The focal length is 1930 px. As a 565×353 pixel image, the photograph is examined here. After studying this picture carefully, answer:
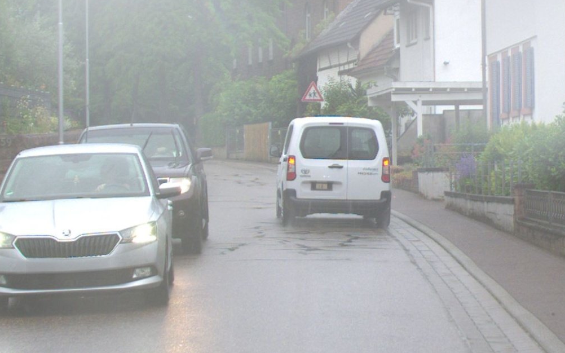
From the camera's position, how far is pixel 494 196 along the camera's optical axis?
102 feet

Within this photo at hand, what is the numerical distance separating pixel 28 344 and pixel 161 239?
109 inches

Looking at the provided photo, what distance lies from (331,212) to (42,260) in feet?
47.4

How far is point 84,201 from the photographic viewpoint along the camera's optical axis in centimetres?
1752

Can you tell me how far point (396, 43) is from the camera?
74656 millimetres

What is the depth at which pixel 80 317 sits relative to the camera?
54.1 ft

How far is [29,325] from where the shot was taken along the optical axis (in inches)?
635

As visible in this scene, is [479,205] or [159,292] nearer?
[159,292]

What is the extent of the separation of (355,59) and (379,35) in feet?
12.7

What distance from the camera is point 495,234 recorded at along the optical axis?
27293 mm

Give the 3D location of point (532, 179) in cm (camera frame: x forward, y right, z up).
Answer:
(2892, 375, -4)

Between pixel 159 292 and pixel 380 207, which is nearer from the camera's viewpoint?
pixel 159 292

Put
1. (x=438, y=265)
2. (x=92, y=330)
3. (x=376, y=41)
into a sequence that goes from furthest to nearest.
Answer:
1. (x=376, y=41)
2. (x=438, y=265)
3. (x=92, y=330)

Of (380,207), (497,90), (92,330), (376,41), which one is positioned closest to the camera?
(92,330)

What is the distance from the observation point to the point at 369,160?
30697 millimetres

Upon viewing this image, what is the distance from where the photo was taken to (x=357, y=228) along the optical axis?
30658 mm

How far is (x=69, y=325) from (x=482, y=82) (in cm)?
3672

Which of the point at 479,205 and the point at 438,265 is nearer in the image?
the point at 438,265

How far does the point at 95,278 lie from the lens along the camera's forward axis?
16.8 meters

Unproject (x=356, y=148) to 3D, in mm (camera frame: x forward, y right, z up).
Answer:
(30742, 1172, 450)

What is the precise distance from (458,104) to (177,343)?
161 ft

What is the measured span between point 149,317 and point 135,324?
42 centimetres

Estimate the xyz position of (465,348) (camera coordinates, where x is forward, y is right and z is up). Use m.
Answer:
(13.85, 1.31, -1.23)
